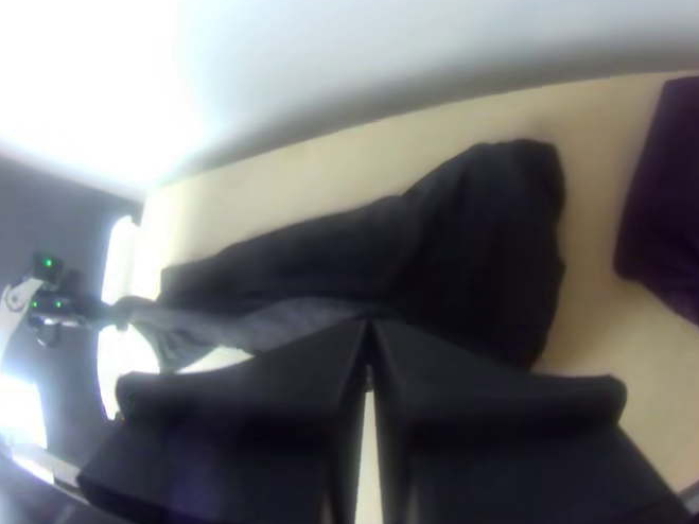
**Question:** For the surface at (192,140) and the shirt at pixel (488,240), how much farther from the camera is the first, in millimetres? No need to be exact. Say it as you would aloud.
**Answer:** Four hundred eighty-three millimetres.

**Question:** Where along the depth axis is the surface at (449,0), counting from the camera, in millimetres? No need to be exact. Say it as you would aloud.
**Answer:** Two hundred ninety-five millimetres.

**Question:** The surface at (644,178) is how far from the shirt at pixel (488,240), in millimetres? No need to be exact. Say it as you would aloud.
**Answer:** One hundred thirty millimetres.

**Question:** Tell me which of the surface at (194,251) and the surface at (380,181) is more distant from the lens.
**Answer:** The surface at (194,251).

